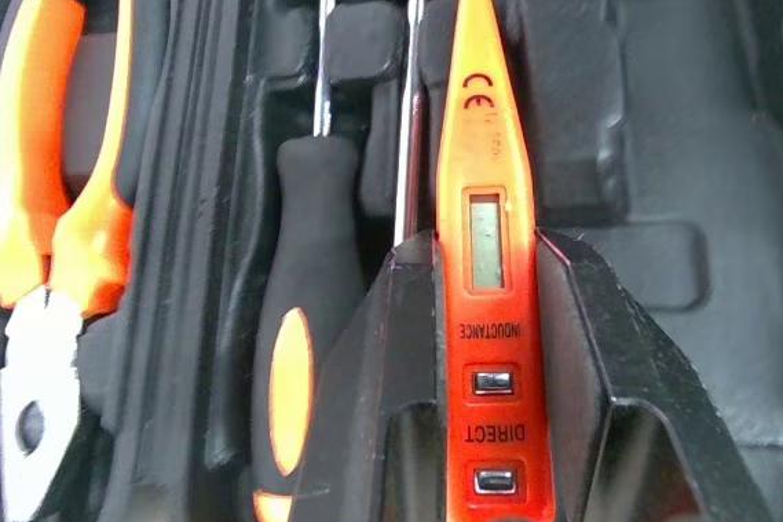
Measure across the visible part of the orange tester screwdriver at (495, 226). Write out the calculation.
Physical span ≈ 1.7 cm
Opposite edges: (436, 228), (534, 225)
Apparent span = √((534 - 436)² + (228 - 225)²) = 98 px
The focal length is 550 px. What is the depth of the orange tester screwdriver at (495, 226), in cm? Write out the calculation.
Distance = focal length × physical span / apparent span = 550 × 1.7 / 98 = 9.5 cm
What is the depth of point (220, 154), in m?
0.122
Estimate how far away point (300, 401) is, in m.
0.109
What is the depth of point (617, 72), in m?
0.111
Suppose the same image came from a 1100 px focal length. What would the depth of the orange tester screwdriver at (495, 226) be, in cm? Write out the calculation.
Distance = focal length × physical span / apparent span = 1100 × 1.7 / 98 = 19.1 cm
